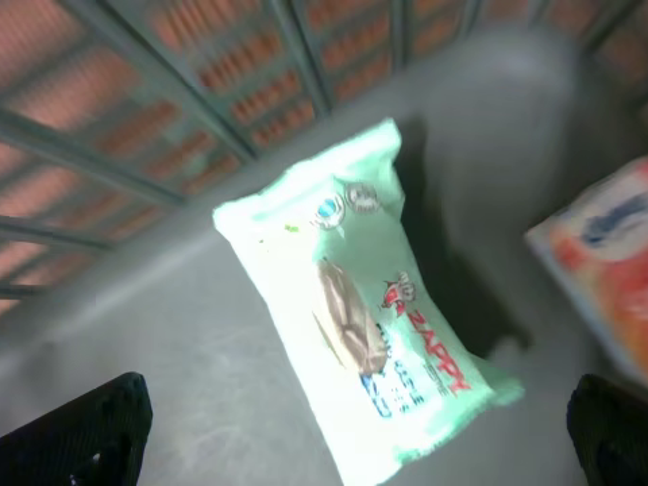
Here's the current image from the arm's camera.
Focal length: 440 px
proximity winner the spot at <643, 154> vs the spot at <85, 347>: spot at <643, 154>
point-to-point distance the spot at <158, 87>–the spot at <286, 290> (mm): 81
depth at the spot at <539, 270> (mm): 173
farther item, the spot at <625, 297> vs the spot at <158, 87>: spot at <625, 297>
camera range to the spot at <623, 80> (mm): 160
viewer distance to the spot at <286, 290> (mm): 165
